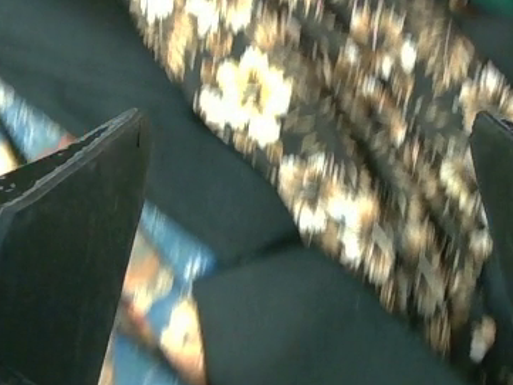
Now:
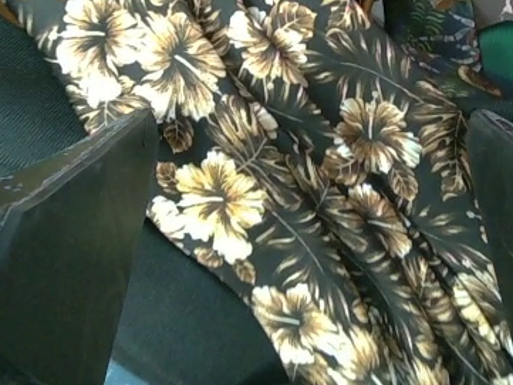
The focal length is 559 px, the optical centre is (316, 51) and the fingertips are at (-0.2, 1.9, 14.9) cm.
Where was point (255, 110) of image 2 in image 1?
[283, 22]
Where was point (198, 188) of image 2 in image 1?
[236, 84]
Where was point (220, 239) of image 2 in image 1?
[254, 126]
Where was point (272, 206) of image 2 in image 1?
[295, 101]
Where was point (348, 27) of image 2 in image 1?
out of view
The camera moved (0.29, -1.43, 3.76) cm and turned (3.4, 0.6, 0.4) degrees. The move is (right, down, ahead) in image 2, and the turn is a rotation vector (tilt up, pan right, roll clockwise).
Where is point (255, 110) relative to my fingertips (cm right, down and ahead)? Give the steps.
Same point in image 1: (283, 22)
Lens distortion: small
With the camera's turn undone = (283, 22) rotated by (-3.4, -0.6, -0.4) degrees = (277, 55)
Shift in y = 55 - 110 = -55 px
Pixels from centre = 55 - 51 = 4 px
Depth = (focal length * move down - pixels from centre * move ahead) / shift = (559 * (-1.43) - 4 * 3.76) / (-55) = (-799.37 - 15.04) / (-55) = -814.41 / (-55) = 14.8 cm
Right of the camera = (x - centre x) * depth / focal length = (255 - 316) * 14.8 / 559 = -1.6 cm
Down from the camera = (y - centre y) * depth / focal length = (110 - 51) * 14.8 / 559 = 1.6 cm
From the fingertips = (right, down, depth) - fingertips = (-1.6, 1.6, 14.8) - (-0.2, 1.9, 14.9) = (-1.4, -0.3, -0.1) cm
Between the fingers? yes
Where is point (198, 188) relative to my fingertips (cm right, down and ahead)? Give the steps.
Same point in image 1: (236, 84)
Lens distortion: small
With the camera's turn undone = (236, 84) rotated by (-3.4, -0.6, -0.4) degrees = (230, 118)
Shift in y = 118 - 188 = -70 px
Pixels from centre = 118 - 51 = 67 px
Depth = (focal length * move down - pixels from centre * move ahead) / shift = (559 * (-1.43) - 67 * 3.76) / (-70) = (-799.37 - 251.92) / (-70) = -1051.29 / (-70) = 15.0 cm
Right of the camera = (x - centre x) * depth / focal length = (198 - 316) * 15.0 / 559 = -3.2 cm
Down from the camera = (y - centre y) * depth / focal length = (188 - 51) * 15.0 / 559 = 3.7 cm
From the fingertips = (right, down, depth) - fingertips = (-3.2, 3.7, 15.0) - (-0.2, 1.9, 14.9) = (-3.0, 1.8, 0.1) cm
Between the fingers? maybe
